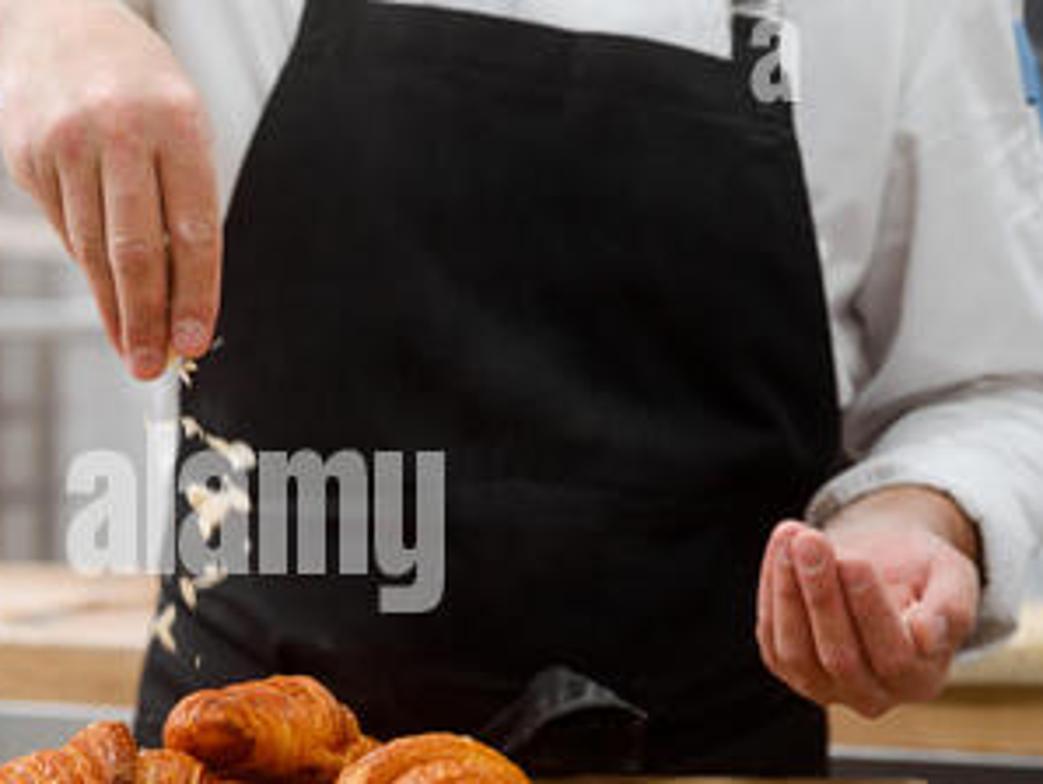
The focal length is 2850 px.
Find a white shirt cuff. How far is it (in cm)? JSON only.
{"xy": [978, 509], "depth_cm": 130.4}
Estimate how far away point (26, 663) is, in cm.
173.7
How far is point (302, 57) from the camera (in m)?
1.345
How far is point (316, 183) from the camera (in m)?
1.342
